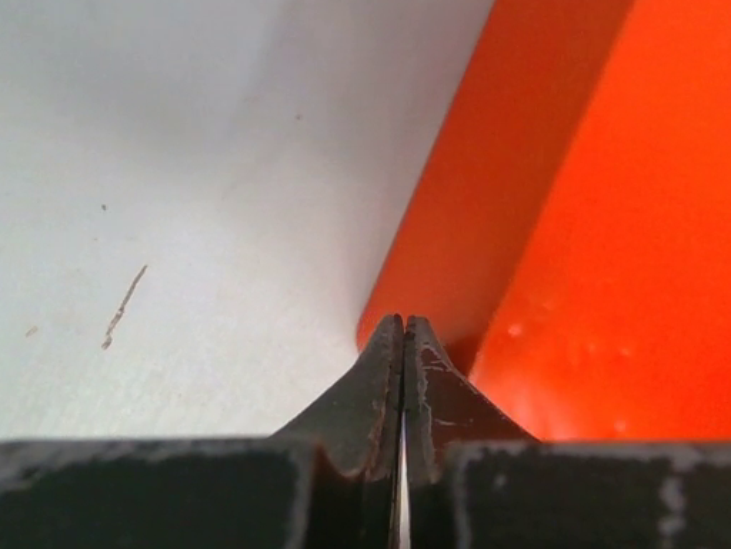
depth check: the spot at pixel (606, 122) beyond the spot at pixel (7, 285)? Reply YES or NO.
NO
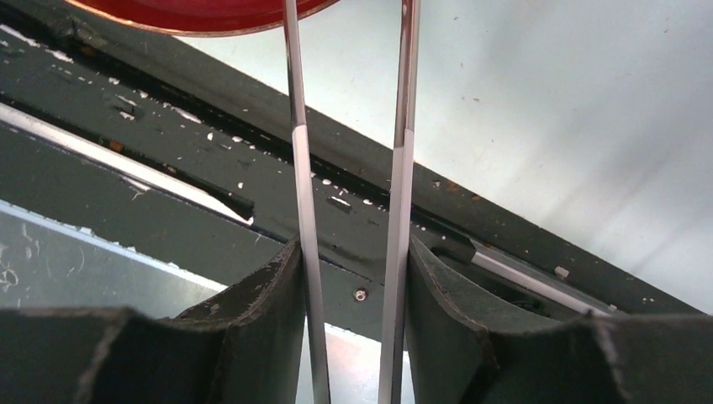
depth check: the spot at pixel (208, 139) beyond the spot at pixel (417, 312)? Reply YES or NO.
YES
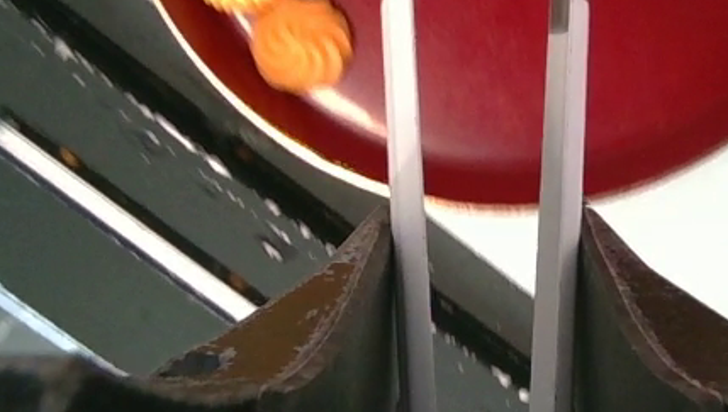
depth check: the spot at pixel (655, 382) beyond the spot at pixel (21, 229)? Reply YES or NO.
NO
